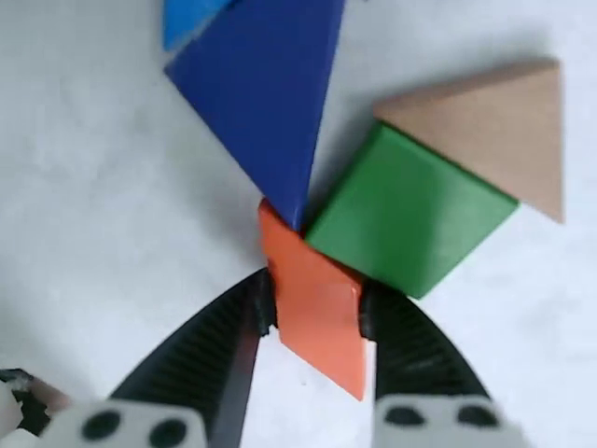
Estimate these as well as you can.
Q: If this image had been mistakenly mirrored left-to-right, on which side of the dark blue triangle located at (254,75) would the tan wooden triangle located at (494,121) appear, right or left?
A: Left.
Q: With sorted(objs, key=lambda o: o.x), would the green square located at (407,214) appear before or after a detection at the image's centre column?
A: After.
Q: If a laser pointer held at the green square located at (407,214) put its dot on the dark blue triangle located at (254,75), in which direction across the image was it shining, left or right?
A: Left.
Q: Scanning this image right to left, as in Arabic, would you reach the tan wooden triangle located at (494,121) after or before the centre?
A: Before.
